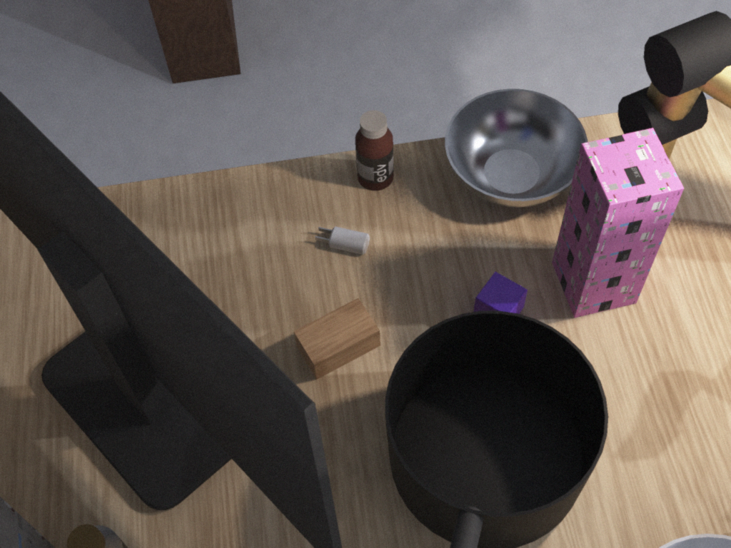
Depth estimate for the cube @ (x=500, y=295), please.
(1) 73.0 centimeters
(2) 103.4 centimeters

(2)

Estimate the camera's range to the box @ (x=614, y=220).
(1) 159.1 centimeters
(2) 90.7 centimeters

(2)

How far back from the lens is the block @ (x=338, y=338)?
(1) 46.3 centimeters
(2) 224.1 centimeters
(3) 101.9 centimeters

(3)

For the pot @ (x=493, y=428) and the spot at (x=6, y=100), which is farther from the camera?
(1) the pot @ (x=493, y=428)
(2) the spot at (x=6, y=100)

(1)

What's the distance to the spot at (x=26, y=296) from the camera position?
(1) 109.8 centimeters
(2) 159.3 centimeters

(1)

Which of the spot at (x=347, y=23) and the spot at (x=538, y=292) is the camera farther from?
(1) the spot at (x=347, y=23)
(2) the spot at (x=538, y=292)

(1)

